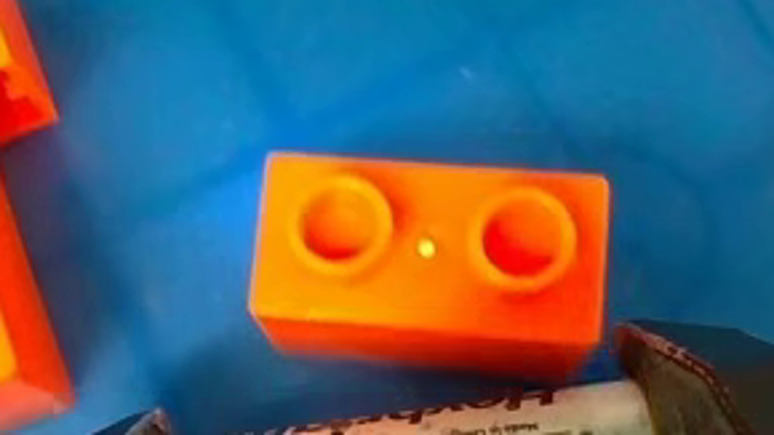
- Quick question, how long is the two-stud brick?
A. 32 mm B. 57 mm
- A.
- open gripper how much for the two-stud brick?
- 19 mm
- Compute the depth of the two-stud brick in camera coordinates.
A. 95 mm B. 60 mm
- A.
